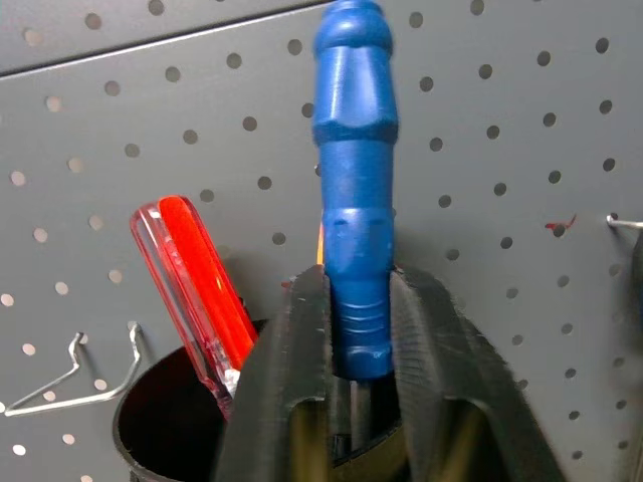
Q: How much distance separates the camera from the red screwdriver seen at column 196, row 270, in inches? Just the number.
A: 6
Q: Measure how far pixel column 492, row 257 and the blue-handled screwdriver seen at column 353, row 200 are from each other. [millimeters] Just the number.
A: 152
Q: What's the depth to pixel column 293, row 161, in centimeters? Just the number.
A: 20
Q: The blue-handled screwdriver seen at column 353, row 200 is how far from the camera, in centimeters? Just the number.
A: 9
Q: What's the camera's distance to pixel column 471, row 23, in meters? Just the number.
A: 0.18
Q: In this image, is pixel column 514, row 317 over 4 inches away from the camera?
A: Yes
